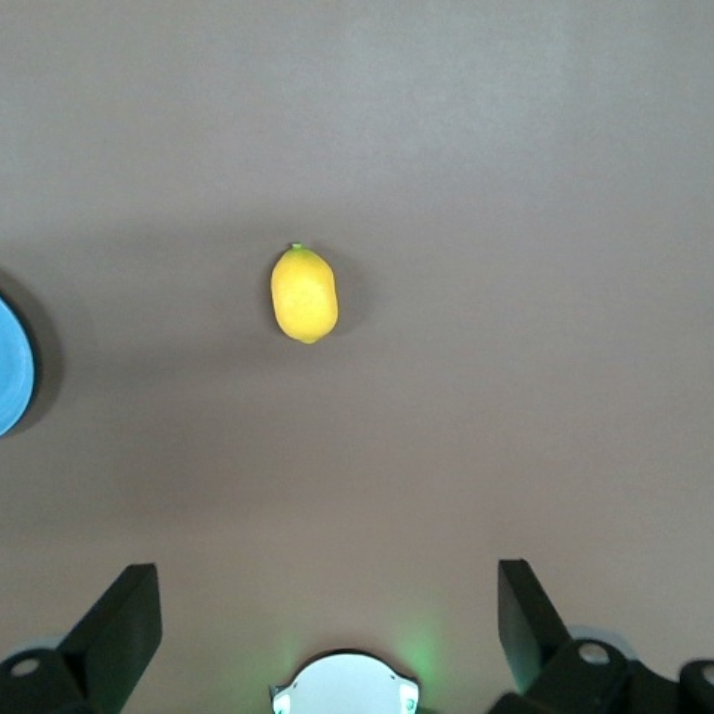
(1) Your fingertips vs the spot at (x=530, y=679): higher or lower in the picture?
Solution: The fingertips are higher in the picture.
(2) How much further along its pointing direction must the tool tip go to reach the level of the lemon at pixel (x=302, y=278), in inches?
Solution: 14.2 in along the approach axis.
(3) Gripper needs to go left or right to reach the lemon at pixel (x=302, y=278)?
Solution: Pretty sure it's left.
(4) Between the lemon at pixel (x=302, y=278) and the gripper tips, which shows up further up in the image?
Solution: The lemon at pixel (x=302, y=278) is further up in the image.
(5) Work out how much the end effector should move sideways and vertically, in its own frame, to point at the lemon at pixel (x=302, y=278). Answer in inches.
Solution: Go 1.7 in to the left and 3.5 in up.
